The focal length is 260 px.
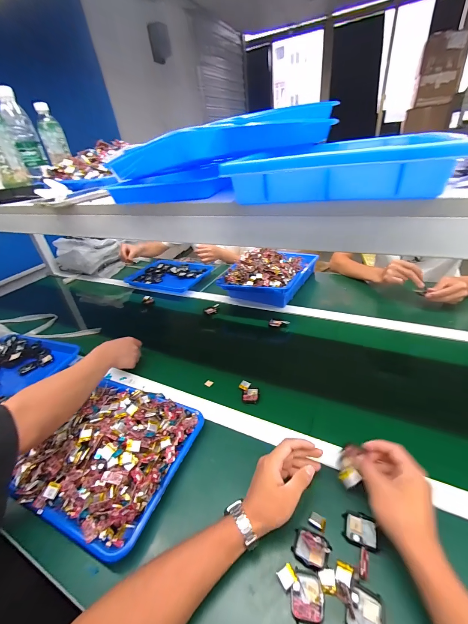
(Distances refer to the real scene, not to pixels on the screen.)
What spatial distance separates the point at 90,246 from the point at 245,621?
1.272 meters

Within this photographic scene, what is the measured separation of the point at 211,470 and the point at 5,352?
708mm

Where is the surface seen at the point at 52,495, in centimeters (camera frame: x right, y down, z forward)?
(-28.7, 29.2, 41.8)

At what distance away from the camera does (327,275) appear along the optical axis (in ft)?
3.351

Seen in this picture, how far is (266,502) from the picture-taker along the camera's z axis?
0.350 meters

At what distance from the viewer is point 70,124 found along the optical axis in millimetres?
1489

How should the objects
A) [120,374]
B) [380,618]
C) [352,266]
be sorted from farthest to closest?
[352,266], [120,374], [380,618]

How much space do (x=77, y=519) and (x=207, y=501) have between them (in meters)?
0.202

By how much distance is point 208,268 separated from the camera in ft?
3.619

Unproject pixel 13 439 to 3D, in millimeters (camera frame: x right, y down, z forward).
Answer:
(-315, 182, 376)

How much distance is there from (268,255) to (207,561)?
79.8 centimetres

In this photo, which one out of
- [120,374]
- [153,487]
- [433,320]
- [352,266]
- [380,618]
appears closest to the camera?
[380,618]

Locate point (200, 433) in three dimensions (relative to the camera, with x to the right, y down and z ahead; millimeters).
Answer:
(-64, 229, 498)

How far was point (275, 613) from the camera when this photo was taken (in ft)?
1.029

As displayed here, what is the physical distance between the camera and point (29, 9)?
3.830 ft

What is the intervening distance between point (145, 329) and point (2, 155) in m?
1.104

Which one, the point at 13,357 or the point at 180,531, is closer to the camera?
the point at 180,531

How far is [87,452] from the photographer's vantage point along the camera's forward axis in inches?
17.67

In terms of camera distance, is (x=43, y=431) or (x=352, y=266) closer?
(x=43, y=431)

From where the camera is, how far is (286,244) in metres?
1.126

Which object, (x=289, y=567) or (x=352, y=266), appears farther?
(x=352, y=266)

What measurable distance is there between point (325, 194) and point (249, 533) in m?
0.415

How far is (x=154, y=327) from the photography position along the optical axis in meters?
1.634
